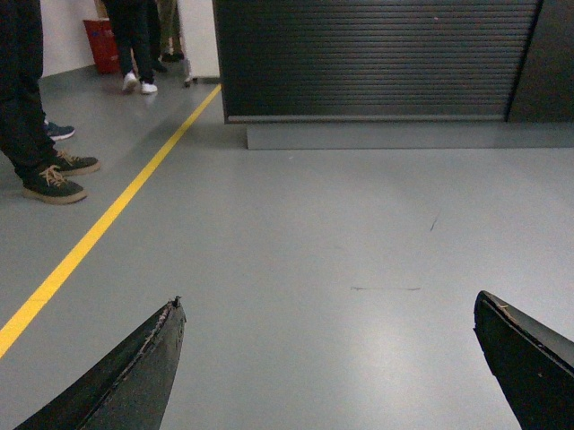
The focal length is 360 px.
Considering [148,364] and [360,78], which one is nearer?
[148,364]

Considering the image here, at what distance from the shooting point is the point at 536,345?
0.251 ft

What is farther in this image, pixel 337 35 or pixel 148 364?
pixel 337 35

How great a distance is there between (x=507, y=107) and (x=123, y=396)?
6.842 feet

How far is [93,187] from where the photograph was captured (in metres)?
1.54

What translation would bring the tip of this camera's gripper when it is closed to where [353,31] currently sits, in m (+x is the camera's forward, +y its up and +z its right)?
(1.469, 0.863, 0.251)

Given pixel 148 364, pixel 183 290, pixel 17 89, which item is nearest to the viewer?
pixel 148 364

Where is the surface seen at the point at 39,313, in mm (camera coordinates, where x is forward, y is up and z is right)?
(929, -232, -659)

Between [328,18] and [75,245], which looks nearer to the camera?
[75,245]

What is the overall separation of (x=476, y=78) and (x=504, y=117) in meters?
0.26

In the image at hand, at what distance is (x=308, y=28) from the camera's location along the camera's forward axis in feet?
5.12

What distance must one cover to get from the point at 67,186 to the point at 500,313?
164.7 centimetres

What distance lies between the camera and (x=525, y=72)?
166.6 cm

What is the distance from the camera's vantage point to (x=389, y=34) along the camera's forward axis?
5.175 ft

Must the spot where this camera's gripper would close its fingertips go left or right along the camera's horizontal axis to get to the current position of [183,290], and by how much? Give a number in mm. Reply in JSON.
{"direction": "left", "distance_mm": 318}

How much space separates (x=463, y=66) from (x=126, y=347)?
192.9cm

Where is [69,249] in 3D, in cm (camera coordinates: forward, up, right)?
(115.6, -8.3, -72.1)

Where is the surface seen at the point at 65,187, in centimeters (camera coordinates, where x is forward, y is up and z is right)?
(141.5, 14.2, -90.1)

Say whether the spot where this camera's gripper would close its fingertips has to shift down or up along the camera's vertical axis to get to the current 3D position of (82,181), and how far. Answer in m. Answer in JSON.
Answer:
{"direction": "up", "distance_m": 0.211}

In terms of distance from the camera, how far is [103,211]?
1.36m

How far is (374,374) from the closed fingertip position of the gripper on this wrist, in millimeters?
770

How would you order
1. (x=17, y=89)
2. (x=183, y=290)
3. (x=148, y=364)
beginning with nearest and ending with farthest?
(x=148, y=364), (x=183, y=290), (x=17, y=89)

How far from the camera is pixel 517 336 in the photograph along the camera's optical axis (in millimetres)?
82

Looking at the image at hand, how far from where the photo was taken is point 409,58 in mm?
1635

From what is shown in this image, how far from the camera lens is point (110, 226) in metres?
1.28

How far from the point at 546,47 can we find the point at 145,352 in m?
2.10

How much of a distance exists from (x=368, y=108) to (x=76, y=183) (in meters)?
1.37
